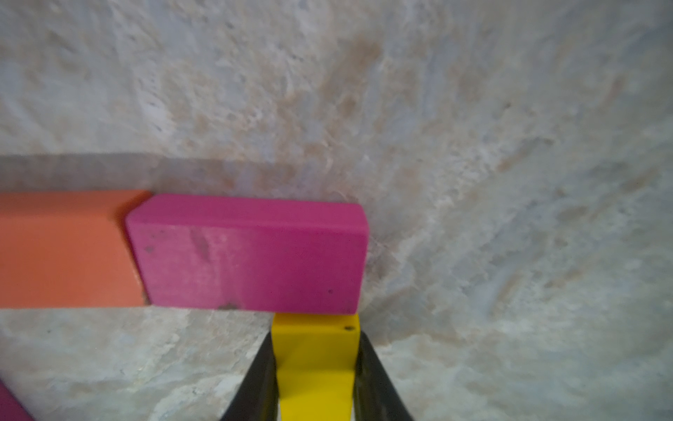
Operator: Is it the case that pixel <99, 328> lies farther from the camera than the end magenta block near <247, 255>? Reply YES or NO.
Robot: YES
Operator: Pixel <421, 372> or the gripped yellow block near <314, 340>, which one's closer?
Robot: It looks like the gripped yellow block near <314, 340> is nearer.
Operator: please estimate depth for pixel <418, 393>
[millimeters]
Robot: Approximately 116 millimeters.
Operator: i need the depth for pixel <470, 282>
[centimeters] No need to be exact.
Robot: The depth is 9 centimeters.
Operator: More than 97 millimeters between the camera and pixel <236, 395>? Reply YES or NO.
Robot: NO
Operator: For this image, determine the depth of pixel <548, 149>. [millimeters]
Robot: The depth is 68 millimeters.
